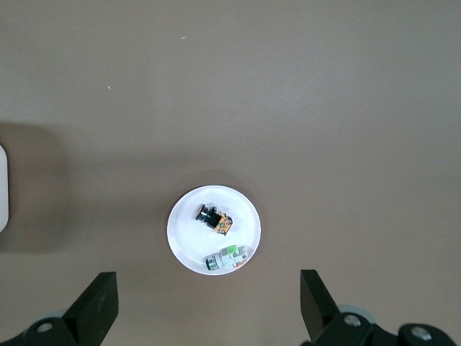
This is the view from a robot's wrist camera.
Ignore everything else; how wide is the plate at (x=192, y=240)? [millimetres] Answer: 186 millimetres
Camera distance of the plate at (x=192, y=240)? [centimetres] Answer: 62.9 centimetres
